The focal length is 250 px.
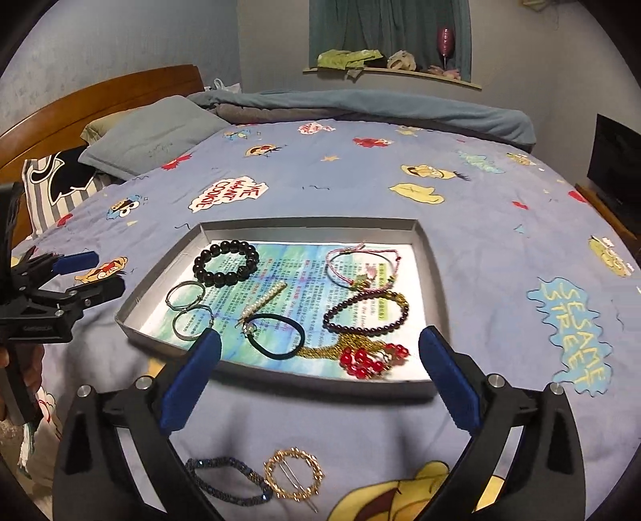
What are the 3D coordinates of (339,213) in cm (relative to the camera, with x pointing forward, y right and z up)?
(35.9, 3.4, 7.3)

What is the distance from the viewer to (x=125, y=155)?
2.069 ft

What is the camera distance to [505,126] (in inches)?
29.12

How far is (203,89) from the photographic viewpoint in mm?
1384

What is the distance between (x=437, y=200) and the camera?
1.226ft

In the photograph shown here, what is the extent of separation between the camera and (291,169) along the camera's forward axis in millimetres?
532

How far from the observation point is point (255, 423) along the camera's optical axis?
145mm

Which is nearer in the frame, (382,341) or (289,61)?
(382,341)

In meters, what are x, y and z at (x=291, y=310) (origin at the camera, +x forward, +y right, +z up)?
(0.225, -0.024, -0.044)

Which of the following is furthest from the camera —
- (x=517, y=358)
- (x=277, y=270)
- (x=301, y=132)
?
(x=301, y=132)

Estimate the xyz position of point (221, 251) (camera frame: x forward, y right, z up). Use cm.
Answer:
(31.3, -12.8, 1.6)

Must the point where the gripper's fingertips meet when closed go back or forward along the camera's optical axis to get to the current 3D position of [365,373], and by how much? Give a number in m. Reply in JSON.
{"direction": "forward", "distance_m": 0.026}

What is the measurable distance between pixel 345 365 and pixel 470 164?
0.64 m

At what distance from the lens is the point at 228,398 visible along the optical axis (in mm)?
161

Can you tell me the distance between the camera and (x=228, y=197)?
0.45 m

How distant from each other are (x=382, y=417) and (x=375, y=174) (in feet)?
1.47

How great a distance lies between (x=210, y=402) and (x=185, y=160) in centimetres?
77.2

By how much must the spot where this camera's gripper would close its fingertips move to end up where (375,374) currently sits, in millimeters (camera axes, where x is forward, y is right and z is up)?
(21, 38, -39)

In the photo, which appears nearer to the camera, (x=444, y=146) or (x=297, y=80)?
(x=444, y=146)

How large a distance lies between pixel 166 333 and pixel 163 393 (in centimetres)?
18.1

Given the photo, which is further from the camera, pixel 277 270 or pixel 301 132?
pixel 301 132

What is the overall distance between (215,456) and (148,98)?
5.481 ft

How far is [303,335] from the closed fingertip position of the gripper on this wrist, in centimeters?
7.4

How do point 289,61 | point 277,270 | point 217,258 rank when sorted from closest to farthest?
point 277,270
point 217,258
point 289,61

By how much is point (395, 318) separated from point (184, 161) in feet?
2.58

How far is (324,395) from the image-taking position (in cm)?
15.4

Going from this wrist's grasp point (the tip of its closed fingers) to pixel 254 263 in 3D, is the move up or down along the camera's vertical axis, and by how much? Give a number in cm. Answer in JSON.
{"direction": "up", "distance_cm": 3.6}
